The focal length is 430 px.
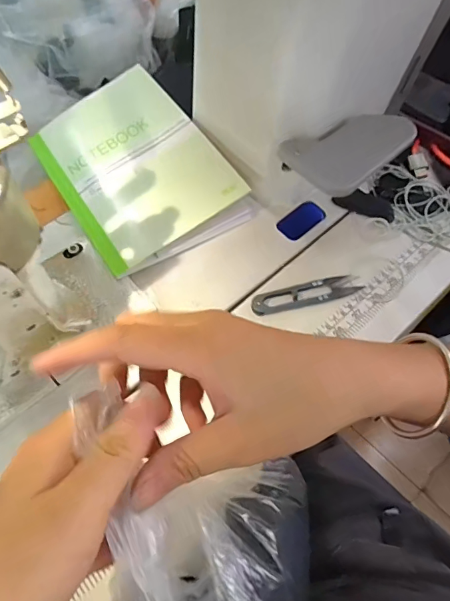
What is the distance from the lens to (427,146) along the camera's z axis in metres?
0.475

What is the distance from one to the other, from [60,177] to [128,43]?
0.178 metres

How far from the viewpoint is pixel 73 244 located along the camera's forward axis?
386 mm

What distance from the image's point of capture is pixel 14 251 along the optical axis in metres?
0.234

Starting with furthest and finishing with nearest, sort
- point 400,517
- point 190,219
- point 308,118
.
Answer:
1. point 400,517
2. point 190,219
3. point 308,118

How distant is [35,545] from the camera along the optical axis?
0.453 ft

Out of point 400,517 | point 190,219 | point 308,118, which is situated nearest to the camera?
point 308,118

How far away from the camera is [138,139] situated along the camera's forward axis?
42.8 cm

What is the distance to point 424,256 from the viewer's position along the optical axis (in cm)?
40.8

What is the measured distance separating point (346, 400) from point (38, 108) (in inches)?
18.26

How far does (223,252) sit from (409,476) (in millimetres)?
839

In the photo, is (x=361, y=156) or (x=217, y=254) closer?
(x=361, y=156)

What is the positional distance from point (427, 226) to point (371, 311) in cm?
11.7

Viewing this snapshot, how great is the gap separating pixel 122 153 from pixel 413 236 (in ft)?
0.976

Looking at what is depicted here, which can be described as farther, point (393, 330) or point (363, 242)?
point (363, 242)

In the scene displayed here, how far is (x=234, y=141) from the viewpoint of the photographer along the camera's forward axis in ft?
1.318

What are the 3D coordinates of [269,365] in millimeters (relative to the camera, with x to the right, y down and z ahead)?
(20, 28, 187)

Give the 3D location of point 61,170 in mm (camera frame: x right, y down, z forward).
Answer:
(-163, -130, 429)

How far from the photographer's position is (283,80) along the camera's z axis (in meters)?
0.322

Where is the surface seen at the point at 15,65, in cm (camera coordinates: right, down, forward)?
(-21.8, -24.4, 44.8)

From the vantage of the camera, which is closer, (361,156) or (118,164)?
(361,156)

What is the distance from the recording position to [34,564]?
136mm

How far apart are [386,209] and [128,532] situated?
1.235 feet
